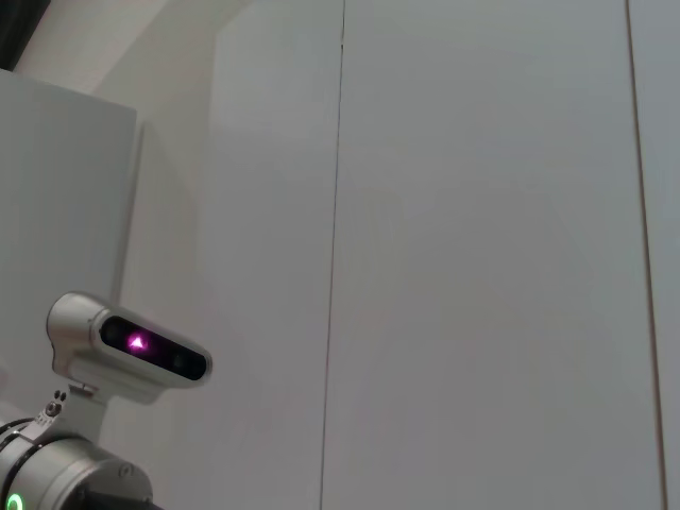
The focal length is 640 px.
Query: For this image, is pixel (506, 43) less than 80 cm away from the camera? Yes or no?
Result: yes
Query: which of pixel (481, 100) and pixel (233, 405) does the camera see from farther away
Result: pixel (233, 405)
Query: I need to know if pixel (622, 238) is closer than 30 cm to the camera. Yes or no?
Result: no
Query: Please tell me the depth of pixel (151, 141) as seen from the camera.
Result: 138.4 cm
Query: is the camera less than 60 cm away from pixel (167, 262)
Yes or no?
Result: no
